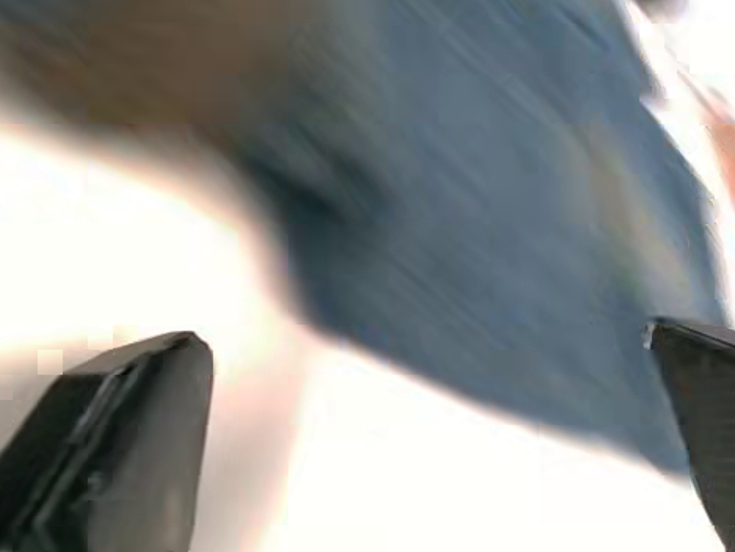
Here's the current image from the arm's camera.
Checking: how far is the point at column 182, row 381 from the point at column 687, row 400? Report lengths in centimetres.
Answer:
7.2 centimeters
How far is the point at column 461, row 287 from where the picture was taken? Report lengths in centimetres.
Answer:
17.0 centimeters
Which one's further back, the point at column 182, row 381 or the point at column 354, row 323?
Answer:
the point at column 354, row 323
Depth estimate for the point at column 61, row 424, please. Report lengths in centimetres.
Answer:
6.5 centimeters
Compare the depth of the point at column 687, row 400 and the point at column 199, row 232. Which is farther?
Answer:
the point at column 199, row 232
